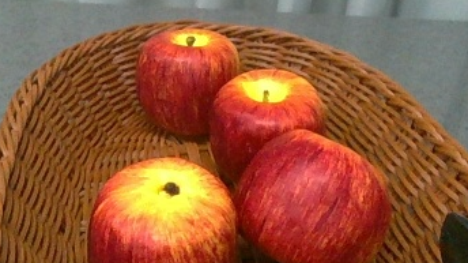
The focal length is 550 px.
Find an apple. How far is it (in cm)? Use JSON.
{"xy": [162, 226], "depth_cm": 22.0}
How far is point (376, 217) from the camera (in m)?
0.235
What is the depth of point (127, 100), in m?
0.399
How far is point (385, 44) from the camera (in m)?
0.581
